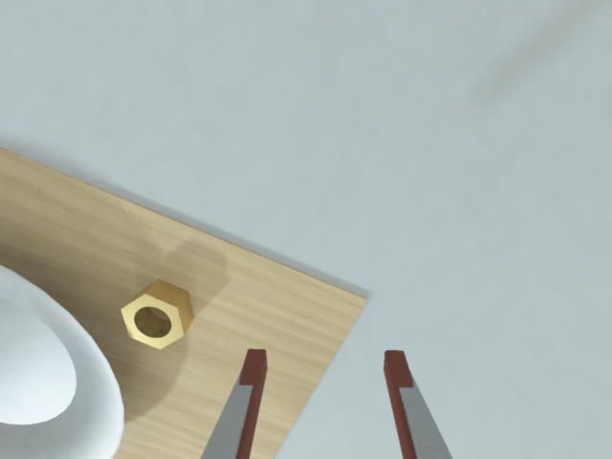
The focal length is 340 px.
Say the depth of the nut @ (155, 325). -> 16.2 cm.
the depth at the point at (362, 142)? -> 13.5 cm.
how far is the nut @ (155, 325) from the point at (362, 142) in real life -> 12.6 cm.
